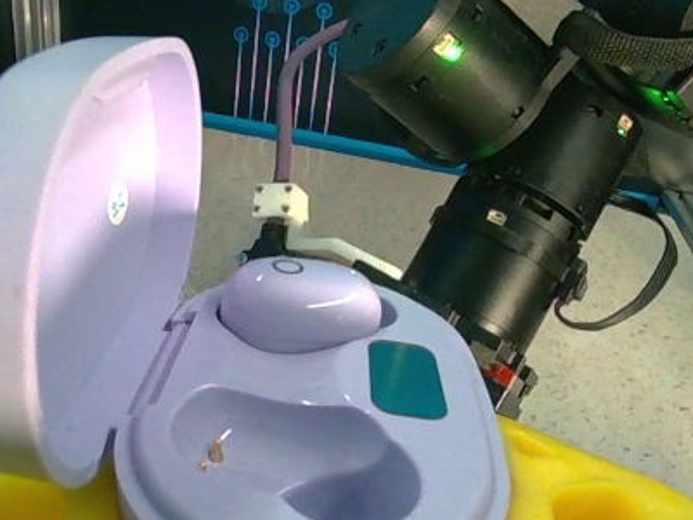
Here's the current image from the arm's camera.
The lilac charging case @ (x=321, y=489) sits 6.8 cm from the camera.
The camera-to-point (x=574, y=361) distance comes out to 42.7 cm.
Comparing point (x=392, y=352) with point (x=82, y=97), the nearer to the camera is point (x=82, y=97).
